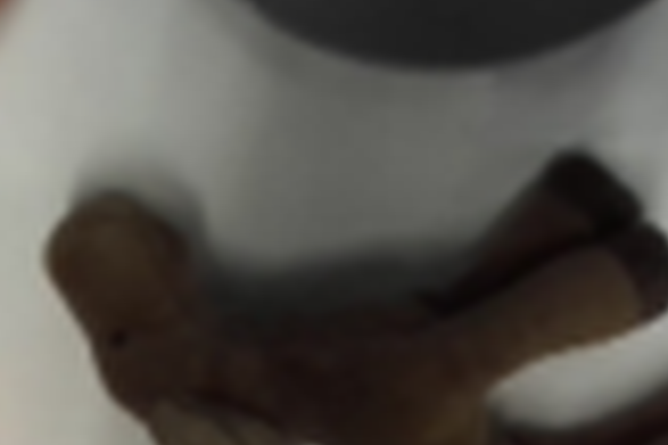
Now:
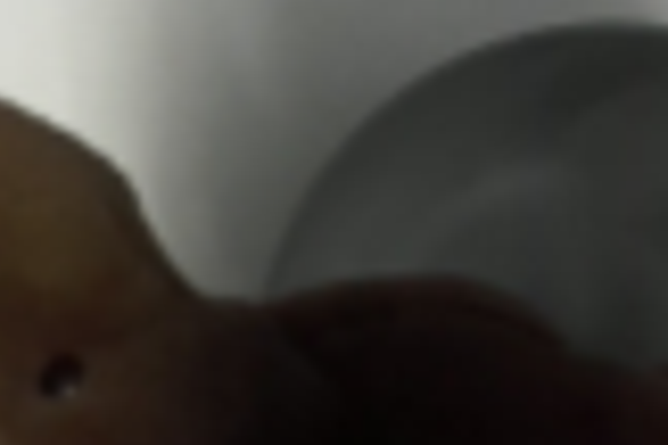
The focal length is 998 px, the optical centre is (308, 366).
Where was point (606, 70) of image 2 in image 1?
out of view
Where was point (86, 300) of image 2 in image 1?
moved
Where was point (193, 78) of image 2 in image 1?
out of view
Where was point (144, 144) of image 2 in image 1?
out of view
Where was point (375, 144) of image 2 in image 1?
out of view
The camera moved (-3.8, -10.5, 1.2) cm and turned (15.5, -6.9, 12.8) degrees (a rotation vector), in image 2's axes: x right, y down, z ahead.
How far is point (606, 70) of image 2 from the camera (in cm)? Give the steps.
In image 1: out of view, so can't triangulate
Depth by eye ≈ 27.3 cm
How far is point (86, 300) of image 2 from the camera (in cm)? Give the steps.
In image 1: it moved, so can't triangulate
Depth by eye ≈ 13.7 cm
